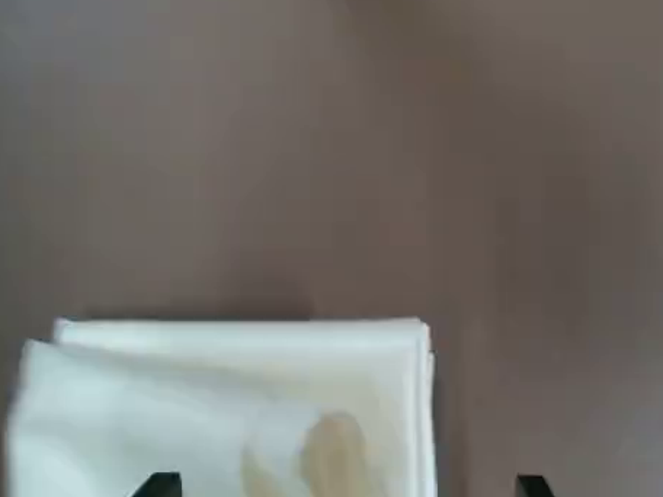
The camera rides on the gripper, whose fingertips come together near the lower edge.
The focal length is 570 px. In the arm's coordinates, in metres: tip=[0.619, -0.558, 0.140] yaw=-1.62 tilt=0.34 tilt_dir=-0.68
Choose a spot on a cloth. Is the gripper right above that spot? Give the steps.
Cloth: at (294, 426)
Spot straight below the gripper: (317, 438)
Gap right in the picture ≈ -0.011 m
Gap up in the picture ≈ 0.005 m
Picture right, in the arm's axes = (cos(yaw), sin(yaw)) = (cos(-1.62), sin(-1.62)) = (-0.049, -0.999)
Picture up, in the arm's axes = (-sin(yaw), cos(yaw)) = (0.999, -0.049)
Move = gap right × picture right + gap up × picture up = -0.011 × (-0.049, -0.999) + 0.005 × (0.999, -0.049) = (0.006, 0.011) m
Target = tip + move = (0.619, -0.558) + (0.006, 0.011) = (0.625, -0.547) m
Distance to move = √(0.006² + 0.011²) = 0.013 m
Lined up (within 0.02 m)? 0.013 < 0.02, so yes
